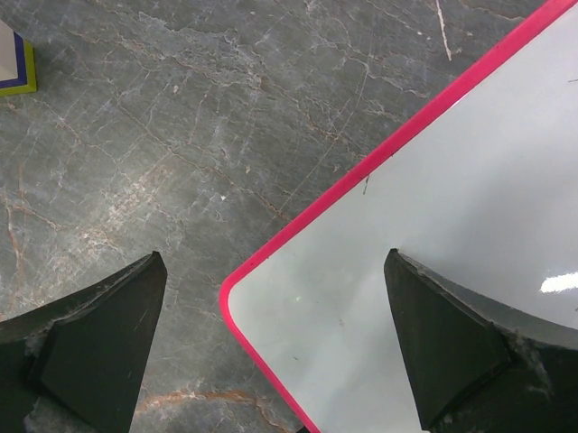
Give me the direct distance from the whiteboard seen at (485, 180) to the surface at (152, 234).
They're about 19.3cm apart.

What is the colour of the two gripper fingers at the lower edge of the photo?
The two gripper fingers are black.

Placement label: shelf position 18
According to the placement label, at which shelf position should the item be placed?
The item should be placed at shelf position 18.

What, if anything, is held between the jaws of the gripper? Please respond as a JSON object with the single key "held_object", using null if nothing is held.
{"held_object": null}

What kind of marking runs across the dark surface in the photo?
The dark surface is marked with thin, irregular veins resembling those of marble.

